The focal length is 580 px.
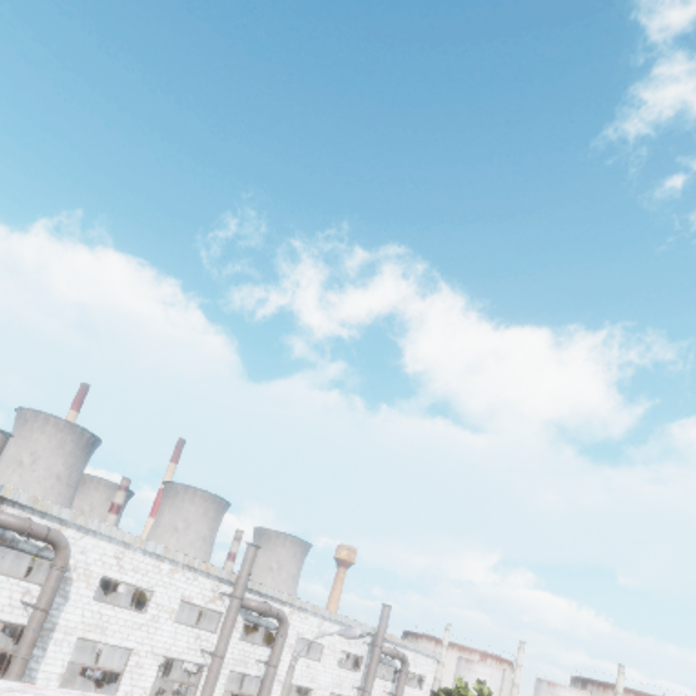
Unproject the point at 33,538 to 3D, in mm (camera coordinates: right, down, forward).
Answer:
(-11239, 6875, 18777)

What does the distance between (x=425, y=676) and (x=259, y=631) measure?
1631 centimetres

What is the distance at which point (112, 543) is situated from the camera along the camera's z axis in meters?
22.3

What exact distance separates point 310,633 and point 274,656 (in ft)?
14.5

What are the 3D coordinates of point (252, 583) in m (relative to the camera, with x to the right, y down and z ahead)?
(-4.98, 12.36, 28.10)

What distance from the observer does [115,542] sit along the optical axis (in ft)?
73.7

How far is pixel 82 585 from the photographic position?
21.0m

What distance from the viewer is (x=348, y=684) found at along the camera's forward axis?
112ft

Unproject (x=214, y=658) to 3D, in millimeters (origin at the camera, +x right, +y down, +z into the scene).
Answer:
(-6240, 14605, 24612)

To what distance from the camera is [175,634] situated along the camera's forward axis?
24238 millimetres

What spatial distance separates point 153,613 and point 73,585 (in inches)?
168

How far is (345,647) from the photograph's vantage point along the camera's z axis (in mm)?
34068

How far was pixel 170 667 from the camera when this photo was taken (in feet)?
144

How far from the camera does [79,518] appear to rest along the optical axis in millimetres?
21096

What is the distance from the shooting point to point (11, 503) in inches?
761

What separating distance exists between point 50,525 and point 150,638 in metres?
7.19

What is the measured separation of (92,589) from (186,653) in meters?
6.26
